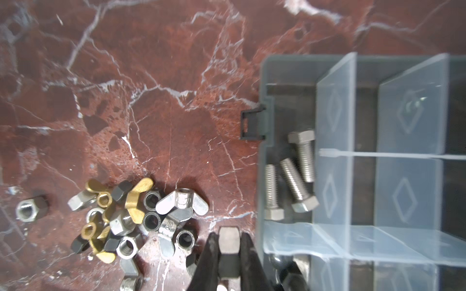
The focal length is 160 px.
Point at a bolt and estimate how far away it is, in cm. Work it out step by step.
Location: (301, 138)
Endpoints: (301, 131), (301, 174)
Size in pixels = 174 - 131 = 43 px
Real size ≈ 4.2 cm
Depth = focal length · real size / size in pixels = 160 · 4.2 / 43 = 15.6 cm
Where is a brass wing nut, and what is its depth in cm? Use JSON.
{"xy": [144, 185], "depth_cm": 18.3}
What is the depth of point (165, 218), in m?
0.176
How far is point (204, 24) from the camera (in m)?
0.190
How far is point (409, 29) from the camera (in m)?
0.178
